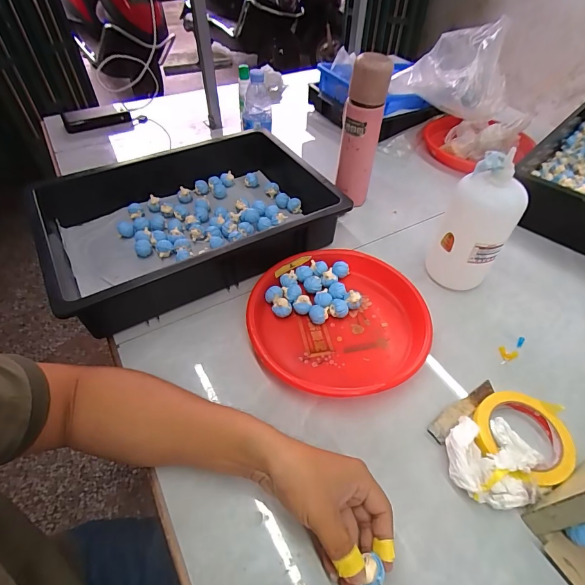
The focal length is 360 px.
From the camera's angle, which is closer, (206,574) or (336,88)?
(206,574)

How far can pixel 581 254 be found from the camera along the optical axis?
0.64 meters

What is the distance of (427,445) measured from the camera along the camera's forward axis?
42.6 centimetres

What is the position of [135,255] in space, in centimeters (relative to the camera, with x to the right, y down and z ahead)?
(-26.5, -6.3, 61.1)

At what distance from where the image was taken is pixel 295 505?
32.0 cm

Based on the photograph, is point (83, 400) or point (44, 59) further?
point (44, 59)

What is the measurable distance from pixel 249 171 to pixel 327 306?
0.38 meters

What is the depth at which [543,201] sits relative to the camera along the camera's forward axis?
24.92 inches

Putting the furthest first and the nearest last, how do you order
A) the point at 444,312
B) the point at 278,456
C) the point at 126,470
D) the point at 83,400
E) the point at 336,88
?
1. the point at 126,470
2. the point at 336,88
3. the point at 444,312
4. the point at 83,400
5. the point at 278,456

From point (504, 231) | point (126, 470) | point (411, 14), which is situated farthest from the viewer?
point (411, 14)

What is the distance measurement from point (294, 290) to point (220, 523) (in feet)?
1.02

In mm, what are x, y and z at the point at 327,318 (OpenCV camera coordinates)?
(52, 39, 535)

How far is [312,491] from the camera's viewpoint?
322 mm

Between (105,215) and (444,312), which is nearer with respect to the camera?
(444,312)

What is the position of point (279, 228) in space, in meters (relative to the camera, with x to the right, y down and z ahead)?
(-0.019, -0.095, 0.539)

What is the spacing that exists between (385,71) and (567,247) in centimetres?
45.3

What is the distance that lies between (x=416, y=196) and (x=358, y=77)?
26.9cm

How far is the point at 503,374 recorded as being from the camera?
0.49 meters

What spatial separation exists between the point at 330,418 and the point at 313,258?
25.6cm

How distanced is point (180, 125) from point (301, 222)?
1.907ft

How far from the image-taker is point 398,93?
849mm

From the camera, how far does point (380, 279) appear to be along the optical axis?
565 mm

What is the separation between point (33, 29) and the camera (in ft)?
4.97
